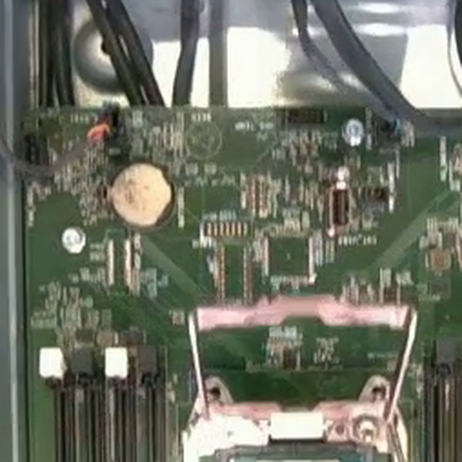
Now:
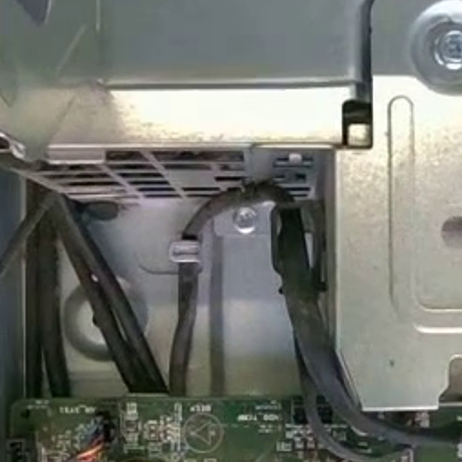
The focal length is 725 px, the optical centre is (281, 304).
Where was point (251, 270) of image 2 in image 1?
[250, 1]
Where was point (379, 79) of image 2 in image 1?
out of view
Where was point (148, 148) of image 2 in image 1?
out of view
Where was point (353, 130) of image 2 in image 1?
out of view
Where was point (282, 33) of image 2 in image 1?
out of view
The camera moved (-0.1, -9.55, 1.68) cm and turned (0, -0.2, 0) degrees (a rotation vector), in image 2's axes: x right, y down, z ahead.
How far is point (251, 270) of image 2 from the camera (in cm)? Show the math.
Same point in image 1: (250, 1)
Lens distortion: small
With the camera's turn undone = (250, 1) rotated by (0, 0.2, 0) degrees = (253, 1)
Disparity in y = 1 − 270 = -269 px
Pixels from centre = 1 − 304 = -303 px
Depth = (focal length × move down − pixels from centre × move ahead) / disparity = (725 × (-9.55) − (-303) × 1.68) / (-269) = (-6923.75 − (-509.04)) / (-269) = -6414.71 / (-269) = 23.8 cm
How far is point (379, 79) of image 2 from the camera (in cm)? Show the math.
Same point in image 1: out of view, so can't triangulate
Depth by eye ≈ 14.3 cm
